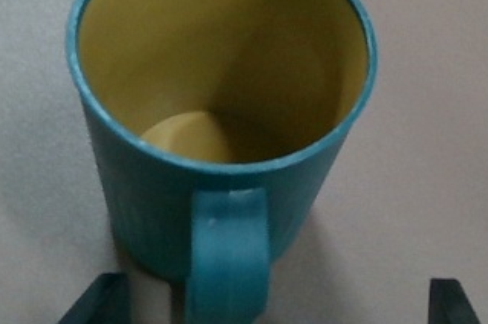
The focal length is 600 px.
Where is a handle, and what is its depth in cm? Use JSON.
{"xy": [228, 239], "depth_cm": 13.7}
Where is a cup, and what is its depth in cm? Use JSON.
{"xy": [222, 51], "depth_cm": 22.5}
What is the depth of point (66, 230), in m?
0.216
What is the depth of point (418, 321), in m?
0.221
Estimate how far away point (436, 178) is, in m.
0.260
